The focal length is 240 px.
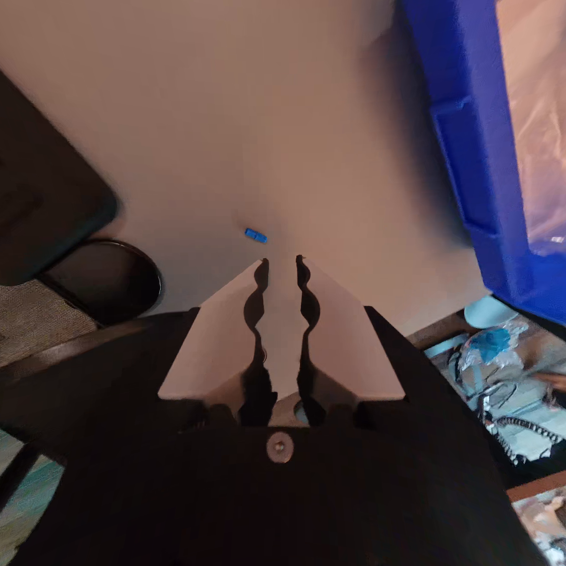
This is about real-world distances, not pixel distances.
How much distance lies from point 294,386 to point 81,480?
228 mm

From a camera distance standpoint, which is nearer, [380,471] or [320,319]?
[380,471]

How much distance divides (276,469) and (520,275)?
19.2 cm

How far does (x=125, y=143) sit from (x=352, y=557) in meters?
0.18

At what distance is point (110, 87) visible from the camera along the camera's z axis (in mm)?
122

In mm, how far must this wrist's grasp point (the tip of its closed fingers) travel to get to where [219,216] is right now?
54

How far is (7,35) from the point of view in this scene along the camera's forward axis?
108 millimetres

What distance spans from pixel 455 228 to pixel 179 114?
20.8 cm

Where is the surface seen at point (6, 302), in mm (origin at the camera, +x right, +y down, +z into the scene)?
(-197, 14, 169)

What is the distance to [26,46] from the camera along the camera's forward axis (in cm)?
11.1

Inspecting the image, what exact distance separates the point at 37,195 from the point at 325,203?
0.16 m

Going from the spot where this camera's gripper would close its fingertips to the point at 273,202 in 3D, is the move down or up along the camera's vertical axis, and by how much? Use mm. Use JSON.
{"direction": "up", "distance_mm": 39}

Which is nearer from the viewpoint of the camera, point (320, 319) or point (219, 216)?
point (320, 319)

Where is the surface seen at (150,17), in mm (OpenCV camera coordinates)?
(-62, -125, 112)

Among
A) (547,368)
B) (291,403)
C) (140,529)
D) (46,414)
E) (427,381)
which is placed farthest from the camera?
(547,368)

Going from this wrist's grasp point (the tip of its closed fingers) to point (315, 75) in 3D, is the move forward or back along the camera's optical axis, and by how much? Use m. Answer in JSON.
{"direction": "back", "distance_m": 0.022}

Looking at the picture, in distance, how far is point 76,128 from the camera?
128mm

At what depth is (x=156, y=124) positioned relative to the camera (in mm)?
132

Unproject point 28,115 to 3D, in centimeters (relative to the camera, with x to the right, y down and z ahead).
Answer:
(-12.5, -8.2, 11.6)

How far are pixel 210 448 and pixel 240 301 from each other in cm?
5.5

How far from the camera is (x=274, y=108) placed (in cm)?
13.6

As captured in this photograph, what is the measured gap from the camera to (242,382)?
69mm

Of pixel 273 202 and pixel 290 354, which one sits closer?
pixel 273 202

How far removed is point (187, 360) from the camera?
0.07 meters

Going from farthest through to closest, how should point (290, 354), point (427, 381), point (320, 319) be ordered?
1. point (290, 354)
2. point (320, 319)
3. point (427, 381)

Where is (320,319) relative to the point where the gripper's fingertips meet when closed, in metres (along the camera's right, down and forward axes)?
(0.014, 0.028, -0.064)

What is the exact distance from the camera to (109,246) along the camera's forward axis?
0.15 metres
